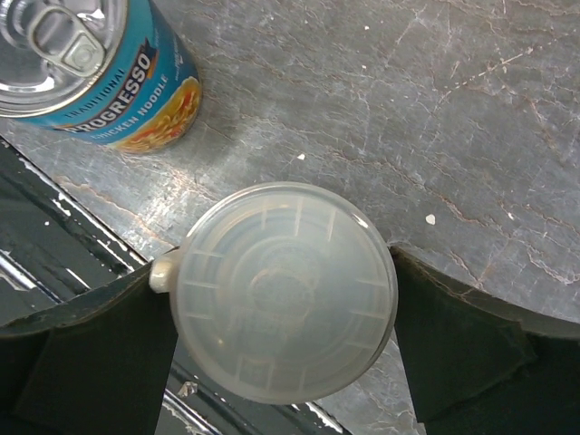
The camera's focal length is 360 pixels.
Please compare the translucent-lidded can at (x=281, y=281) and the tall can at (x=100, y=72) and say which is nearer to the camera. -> Between the translucent-lidded can at (x=281, y=281) and the tall can at (x=100, y=72), the one more in the foreground is the translucent-lidded can.
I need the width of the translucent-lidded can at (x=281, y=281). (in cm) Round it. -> The translucent-lidded can at (x=281, y=281) measures 6 centimetres across.
